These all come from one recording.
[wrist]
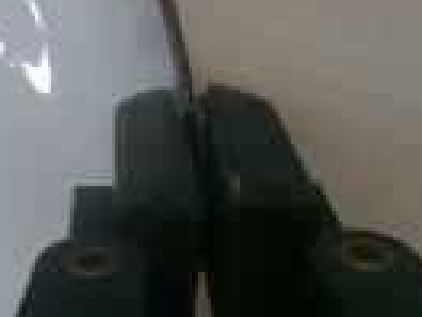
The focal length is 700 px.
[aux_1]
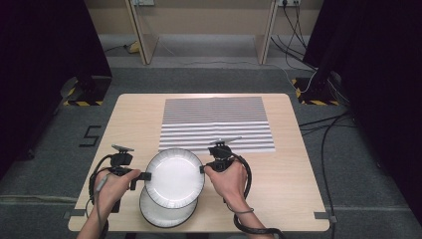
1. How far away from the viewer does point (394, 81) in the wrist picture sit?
18.8 cm
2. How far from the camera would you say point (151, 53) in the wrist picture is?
12.5 cm
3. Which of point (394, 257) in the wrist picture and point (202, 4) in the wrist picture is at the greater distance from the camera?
Point (202, 4) in the wrist picture
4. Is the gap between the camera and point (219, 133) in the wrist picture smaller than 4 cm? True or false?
False
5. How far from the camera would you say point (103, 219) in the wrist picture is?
8.2 cm
